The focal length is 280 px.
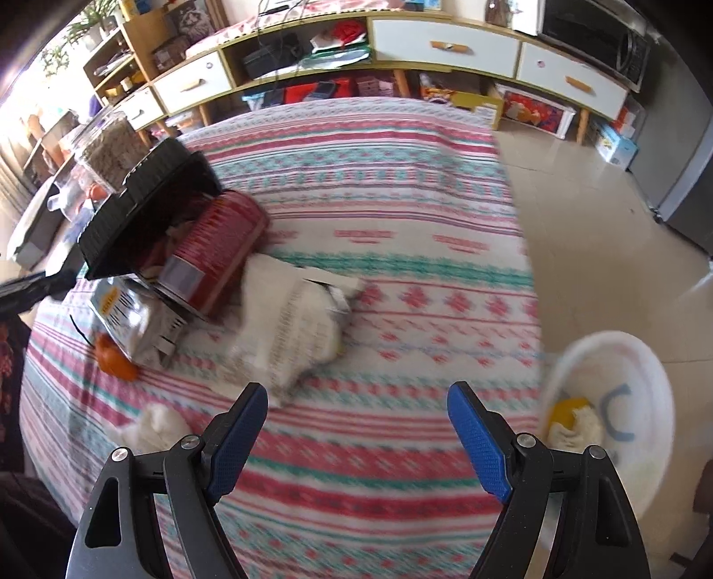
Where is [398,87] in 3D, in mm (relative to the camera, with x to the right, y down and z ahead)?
(145, -806, 728)

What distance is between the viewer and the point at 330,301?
0.486 ft

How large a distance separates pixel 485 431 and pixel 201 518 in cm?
8.5

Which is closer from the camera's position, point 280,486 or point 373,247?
point 280,486

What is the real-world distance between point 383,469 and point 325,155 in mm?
258

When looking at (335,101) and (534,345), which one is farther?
(335,101)

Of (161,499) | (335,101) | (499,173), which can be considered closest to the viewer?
(161,499)

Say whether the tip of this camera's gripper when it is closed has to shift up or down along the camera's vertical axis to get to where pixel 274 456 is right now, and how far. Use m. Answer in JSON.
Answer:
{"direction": "down", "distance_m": 0.045}

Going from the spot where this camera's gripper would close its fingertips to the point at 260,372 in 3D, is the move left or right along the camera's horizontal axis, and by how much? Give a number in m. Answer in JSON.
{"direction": "left", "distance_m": 0.055}

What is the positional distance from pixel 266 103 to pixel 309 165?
33.31 inches

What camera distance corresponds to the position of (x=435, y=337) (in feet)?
0.509

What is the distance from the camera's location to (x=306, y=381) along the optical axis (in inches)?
5.97

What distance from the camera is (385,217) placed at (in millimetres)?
191

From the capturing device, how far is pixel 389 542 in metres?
0.111

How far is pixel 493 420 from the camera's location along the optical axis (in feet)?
0.264

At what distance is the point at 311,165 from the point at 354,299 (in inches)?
5.78

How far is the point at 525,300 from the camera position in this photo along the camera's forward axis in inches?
6.37

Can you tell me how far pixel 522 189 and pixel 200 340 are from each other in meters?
0.792

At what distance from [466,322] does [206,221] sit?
17.6cm

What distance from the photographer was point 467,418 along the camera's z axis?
0.091m

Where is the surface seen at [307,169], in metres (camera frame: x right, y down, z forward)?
(-0.046, -0.131, 0.224)

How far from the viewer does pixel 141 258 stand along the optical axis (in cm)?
14.4

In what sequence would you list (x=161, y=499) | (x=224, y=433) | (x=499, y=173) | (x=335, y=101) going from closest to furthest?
1. (x=224, y=433)
2. (x=161, y=499)
3. (x=499, y=173)
4. (x=335, y=101)

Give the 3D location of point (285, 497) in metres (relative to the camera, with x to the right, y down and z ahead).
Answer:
(-0.041, 0.104, 0.126)

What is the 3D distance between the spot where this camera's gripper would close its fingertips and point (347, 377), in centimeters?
2.2

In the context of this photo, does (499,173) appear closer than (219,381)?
No

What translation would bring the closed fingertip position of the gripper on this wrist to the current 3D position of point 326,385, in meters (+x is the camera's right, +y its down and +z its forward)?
(-0.019, 0.005, 0.020)
